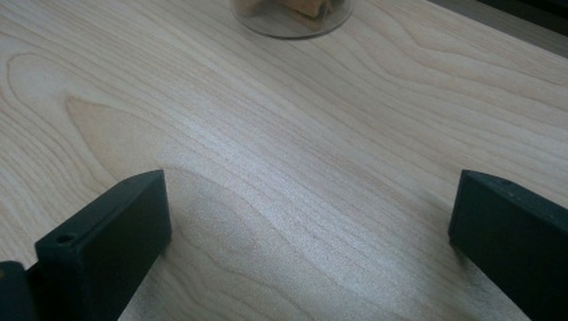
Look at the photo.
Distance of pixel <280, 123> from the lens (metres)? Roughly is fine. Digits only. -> 0.12
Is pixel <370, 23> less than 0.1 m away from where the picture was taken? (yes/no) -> No
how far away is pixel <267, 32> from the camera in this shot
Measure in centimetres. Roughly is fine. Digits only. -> 14
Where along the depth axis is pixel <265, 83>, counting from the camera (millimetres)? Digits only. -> 125
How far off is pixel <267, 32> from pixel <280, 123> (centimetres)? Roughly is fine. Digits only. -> 5
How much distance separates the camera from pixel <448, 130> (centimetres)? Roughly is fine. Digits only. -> 11
